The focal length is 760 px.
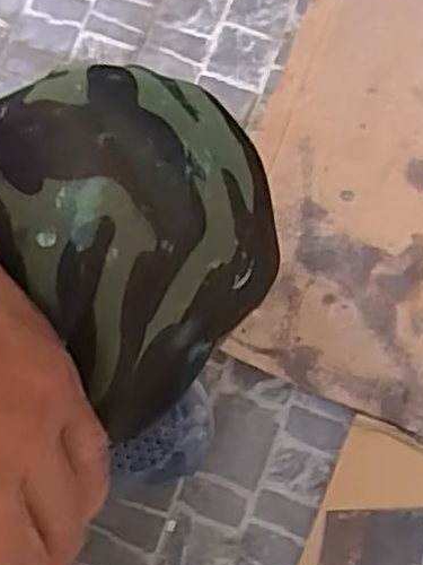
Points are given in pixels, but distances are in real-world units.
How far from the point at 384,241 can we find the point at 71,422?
453mm

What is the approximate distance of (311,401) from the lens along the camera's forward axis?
0.631 metres

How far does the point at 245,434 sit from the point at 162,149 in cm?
43.4

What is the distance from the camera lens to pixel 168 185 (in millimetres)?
238

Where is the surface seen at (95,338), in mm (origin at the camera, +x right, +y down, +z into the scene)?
(-37, 18, 254)

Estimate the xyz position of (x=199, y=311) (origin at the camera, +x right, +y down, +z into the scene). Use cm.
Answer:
(-0.4, 0.9, 26.2)

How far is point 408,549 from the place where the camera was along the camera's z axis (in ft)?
1.943

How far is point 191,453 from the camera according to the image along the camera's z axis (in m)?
0.587

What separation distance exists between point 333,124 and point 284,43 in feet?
0.313

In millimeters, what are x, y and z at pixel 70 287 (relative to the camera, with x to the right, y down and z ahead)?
(-44, 1, 247)

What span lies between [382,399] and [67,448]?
0.417m

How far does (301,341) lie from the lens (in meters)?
0.632

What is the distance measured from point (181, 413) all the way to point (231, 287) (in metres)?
0.338

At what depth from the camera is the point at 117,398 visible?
0.272m

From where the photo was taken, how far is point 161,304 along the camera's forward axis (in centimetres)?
24.8

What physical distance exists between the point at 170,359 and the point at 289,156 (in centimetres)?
42.4

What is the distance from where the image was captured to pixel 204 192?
0.807ft

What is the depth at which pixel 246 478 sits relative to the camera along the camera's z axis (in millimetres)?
636
